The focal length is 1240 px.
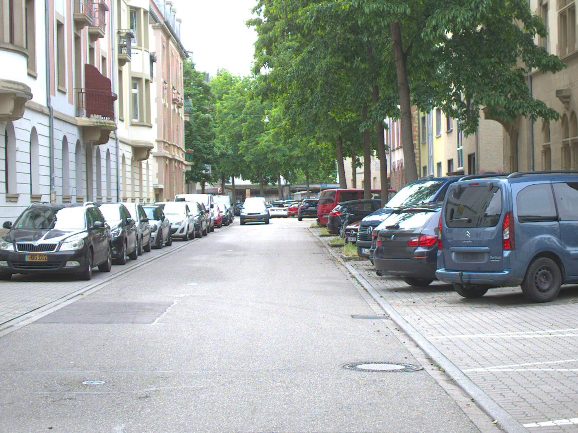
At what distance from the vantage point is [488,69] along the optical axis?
30.9 meters

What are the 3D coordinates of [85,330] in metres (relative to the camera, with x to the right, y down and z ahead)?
(-2.50, 1.40, 15.28)

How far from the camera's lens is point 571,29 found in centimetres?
3566

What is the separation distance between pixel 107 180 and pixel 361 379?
1469 inches

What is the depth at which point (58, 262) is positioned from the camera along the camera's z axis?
22852 mm

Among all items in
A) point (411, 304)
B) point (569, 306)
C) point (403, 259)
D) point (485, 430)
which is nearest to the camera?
point (485, 430)

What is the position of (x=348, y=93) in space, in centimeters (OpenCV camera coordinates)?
(214, -445, 4487)

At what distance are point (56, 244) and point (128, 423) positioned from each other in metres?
14.5

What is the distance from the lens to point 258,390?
1022cm

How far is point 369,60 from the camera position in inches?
1477

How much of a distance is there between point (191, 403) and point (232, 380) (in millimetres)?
1244

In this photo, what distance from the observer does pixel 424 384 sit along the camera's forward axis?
10576 mm

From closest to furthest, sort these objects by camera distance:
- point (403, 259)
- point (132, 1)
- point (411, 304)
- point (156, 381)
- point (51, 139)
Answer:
point (156, 381) → point (411, 304) → point (403, 259) → point (51, 139) → point (132, 1)

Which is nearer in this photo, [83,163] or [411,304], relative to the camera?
[411,304]

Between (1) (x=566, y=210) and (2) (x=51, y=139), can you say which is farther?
(2) (x=51, y=139)

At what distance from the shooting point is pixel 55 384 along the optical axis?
1048 centimetres

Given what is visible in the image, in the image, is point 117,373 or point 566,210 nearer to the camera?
point 117,373

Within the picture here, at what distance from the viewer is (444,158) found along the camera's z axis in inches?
2532

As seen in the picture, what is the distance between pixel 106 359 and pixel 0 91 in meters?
17.1

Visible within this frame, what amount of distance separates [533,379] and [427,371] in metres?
1.19

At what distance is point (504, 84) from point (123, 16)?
24627 millimetres

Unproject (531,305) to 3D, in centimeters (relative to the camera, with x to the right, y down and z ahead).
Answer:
(346, 127, 1762)

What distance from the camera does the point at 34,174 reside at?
33.2 metres
